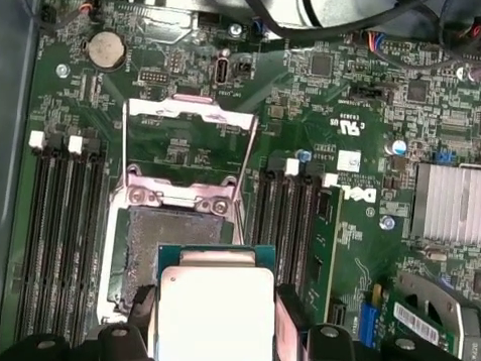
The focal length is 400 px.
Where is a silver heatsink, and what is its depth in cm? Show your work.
Pixel: (460, 201)
Endpoints: (454, 242), (462, 167)
Span in the image = √((462 - 454)² + (242 - 167)²) = 75 px
Actual span ≈ 4.2 cm
Distance = focal length · actual span / span in the image = 400 · 4.2 / 75 = 22.4 cm
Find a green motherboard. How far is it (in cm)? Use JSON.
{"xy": [334, 138], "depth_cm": 23.2}
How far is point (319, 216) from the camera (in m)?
0.218
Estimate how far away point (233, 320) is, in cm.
14.8
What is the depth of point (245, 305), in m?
0.148
